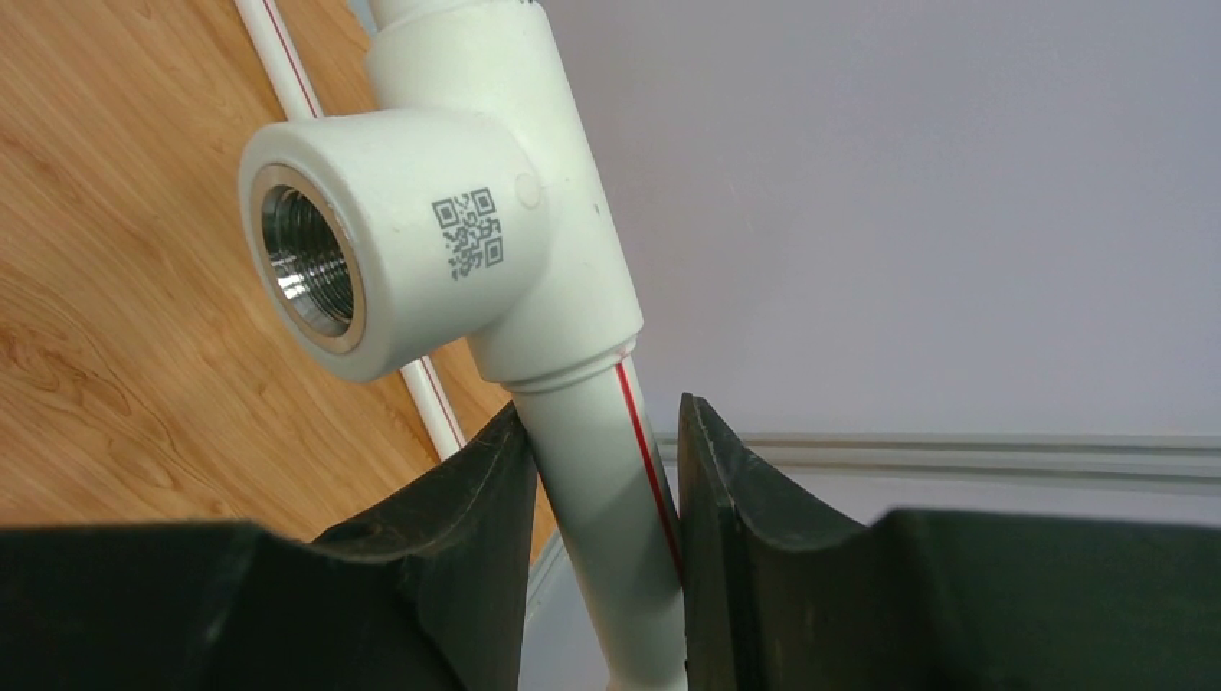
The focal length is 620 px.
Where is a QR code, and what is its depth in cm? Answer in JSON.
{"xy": [468, 222], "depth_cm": 9.1}
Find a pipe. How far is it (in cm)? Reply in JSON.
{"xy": [438, 411], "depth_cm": 51.7}
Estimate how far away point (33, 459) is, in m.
0.34
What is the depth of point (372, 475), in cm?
48.9
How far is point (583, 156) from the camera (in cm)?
11.1
